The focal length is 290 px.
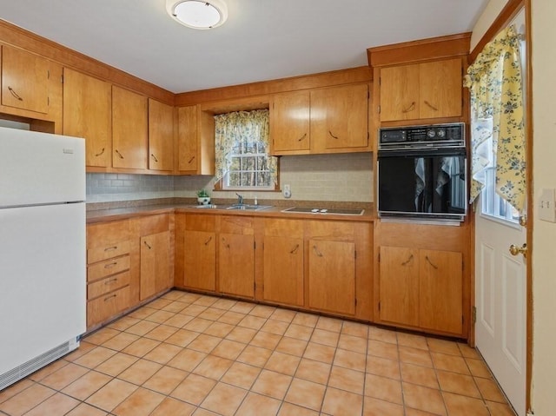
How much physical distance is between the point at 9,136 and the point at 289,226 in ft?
6.84

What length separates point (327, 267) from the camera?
266 cm

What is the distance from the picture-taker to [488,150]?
6.29ft

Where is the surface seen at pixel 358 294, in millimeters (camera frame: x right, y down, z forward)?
(708, 765, 2570)

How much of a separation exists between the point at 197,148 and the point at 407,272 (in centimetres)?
263

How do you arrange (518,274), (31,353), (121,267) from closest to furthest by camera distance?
(518,274) → (31,353) → (121,267)

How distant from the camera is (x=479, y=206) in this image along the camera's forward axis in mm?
2062

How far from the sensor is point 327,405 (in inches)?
63.8

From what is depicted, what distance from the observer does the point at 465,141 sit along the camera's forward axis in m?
2.11

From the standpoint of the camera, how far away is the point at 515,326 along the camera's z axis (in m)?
1.56

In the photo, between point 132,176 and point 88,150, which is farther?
point 132,176

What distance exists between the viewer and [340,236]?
2604 mm

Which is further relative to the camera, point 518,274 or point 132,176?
point 132,176

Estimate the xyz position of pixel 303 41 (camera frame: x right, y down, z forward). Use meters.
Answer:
(0.20, -1.28, 2.23)

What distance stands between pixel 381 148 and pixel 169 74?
2.15m

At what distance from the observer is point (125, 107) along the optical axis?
2906 millimetres

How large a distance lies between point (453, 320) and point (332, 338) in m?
0.94

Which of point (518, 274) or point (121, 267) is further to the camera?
point (121, 267)

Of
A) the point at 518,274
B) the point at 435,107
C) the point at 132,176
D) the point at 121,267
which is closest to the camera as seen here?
the point at 518,274

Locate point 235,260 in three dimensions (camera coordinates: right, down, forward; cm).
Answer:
(-44, 54, 304)

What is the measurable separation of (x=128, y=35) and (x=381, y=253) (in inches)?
101

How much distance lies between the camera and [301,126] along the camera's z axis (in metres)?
2.98

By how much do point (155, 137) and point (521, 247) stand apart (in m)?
3.33
